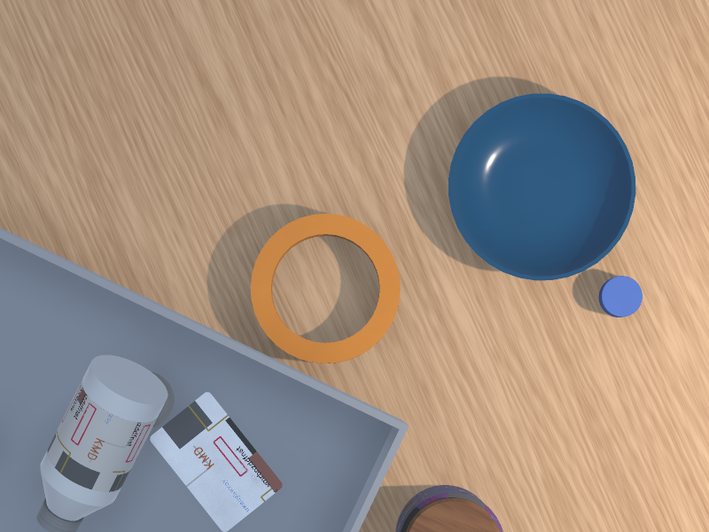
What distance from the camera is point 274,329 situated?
188.5cm

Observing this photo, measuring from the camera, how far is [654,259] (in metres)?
1.91

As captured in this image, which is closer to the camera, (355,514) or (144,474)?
(355,514)

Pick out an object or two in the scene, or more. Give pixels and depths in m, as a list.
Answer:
- cylinder (620, 296): 1.887 m

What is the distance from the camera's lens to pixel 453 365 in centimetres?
190.8

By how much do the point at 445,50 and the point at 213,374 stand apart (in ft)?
0.93

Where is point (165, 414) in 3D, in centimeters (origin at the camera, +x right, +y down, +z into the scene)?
(-13.1, 10.3, 187.4)

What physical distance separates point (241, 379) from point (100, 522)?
0.14 metres

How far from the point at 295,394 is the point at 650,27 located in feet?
1.19

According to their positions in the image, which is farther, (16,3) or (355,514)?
(16,3)

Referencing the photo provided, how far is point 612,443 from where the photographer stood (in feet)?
6.25

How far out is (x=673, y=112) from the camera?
191.5 centimetres

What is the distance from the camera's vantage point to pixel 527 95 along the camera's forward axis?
1.89 metres

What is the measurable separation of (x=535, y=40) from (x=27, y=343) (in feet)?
1.37

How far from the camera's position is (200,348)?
1.91 m

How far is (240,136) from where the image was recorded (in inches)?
75.37

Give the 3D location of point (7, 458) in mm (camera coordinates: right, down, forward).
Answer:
(-244, 136, 1902)
